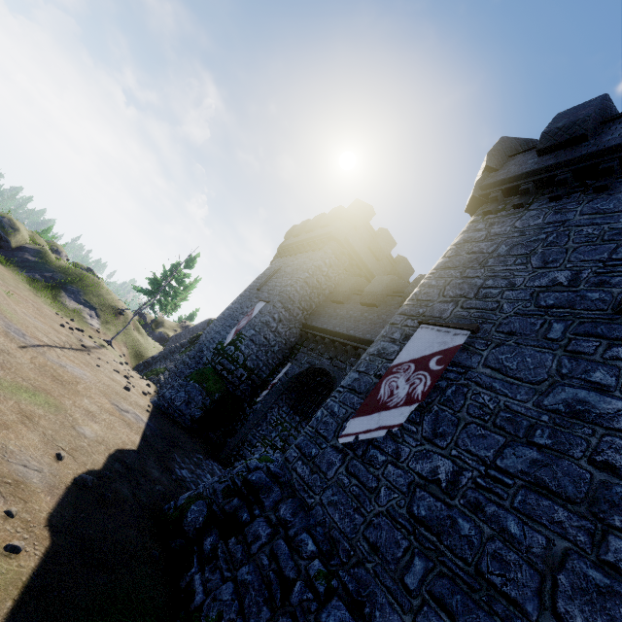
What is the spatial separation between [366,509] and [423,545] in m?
1.23

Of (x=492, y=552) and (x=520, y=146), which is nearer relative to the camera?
(x=492, y=552)

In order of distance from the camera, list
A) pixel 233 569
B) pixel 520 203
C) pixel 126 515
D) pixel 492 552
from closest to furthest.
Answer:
1. pixel 492 552
2. pixel 233 569
3. pixel 126 515
4. pixel 520 203

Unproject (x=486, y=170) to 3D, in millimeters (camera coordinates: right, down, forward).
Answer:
(6645, -5320, 11781)

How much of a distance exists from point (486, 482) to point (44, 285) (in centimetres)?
2859

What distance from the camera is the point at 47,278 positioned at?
76.7 feet

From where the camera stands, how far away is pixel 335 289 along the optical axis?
62.5 ft

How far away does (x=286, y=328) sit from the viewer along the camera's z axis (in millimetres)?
19312

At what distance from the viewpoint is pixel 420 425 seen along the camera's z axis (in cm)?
645

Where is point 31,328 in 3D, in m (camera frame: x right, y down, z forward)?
(-11.08, 0.71, 12.34)

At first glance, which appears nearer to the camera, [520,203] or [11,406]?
[11,406]

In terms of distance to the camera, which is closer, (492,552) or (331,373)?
(492,552)

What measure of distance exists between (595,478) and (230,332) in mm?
18467

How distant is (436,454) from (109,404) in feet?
35.7

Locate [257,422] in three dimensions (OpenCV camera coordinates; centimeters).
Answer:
(-278, 572, 1600)

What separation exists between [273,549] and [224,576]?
1.08 m

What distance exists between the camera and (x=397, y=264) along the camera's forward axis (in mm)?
22078

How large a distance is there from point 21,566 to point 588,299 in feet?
33.9

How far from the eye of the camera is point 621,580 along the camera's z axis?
3428 mm

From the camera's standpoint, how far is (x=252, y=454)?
16234 millimetres

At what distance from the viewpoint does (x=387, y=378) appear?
26.0 ft

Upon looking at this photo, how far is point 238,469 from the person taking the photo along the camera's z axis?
813 centimetres

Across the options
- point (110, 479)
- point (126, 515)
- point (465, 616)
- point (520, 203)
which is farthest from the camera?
point (520, 203)
